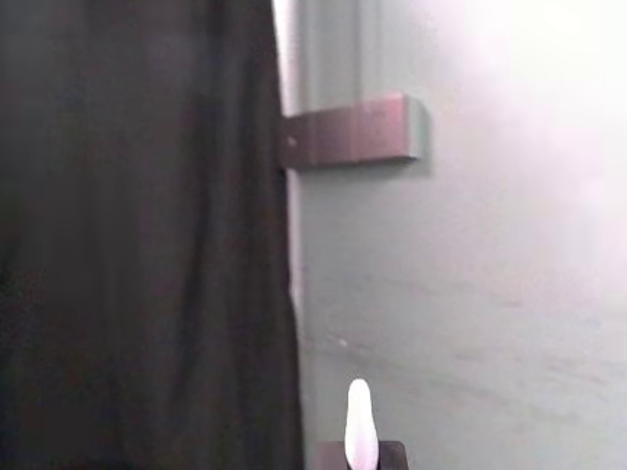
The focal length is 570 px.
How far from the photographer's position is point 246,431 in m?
0.991

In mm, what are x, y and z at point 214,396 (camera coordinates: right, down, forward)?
(-170, 278, 977)

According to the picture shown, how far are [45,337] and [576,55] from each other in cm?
82.5

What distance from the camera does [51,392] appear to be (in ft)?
2.863

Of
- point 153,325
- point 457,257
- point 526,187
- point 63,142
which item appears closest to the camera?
point 526,187

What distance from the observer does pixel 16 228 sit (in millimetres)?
825

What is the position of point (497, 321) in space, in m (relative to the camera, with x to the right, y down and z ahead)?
(0.246, 0.116, 0.760)

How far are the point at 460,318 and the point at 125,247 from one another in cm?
52.4

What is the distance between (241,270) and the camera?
3.197 ft

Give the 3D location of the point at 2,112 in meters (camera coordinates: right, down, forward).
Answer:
(-0.432, -0.170, 0.797)

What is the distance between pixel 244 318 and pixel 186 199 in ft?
0.733

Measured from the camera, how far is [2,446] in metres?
0.840

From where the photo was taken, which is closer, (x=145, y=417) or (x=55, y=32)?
(x=55, y=32)

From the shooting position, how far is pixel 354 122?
0.861 metres

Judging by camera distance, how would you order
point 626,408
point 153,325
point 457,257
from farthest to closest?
point 153,325, point 457,257, point 626,408

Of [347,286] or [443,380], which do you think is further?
[347,286]

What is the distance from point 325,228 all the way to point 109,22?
0.462m

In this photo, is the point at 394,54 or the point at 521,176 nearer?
the point at 521,176

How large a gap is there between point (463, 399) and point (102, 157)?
64.5cm

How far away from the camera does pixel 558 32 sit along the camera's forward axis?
0.683 m

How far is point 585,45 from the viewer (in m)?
0.662

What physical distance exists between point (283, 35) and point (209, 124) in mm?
200

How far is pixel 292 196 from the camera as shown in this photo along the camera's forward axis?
3.290 ft
